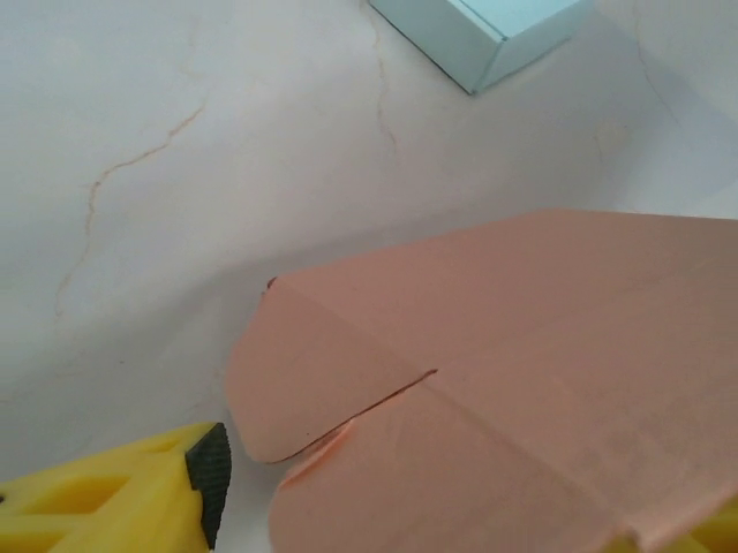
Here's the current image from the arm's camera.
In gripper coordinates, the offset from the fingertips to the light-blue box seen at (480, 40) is 6.5 centimeters to the right, 8.3 centimeters up and 24.6 centimeters forward.
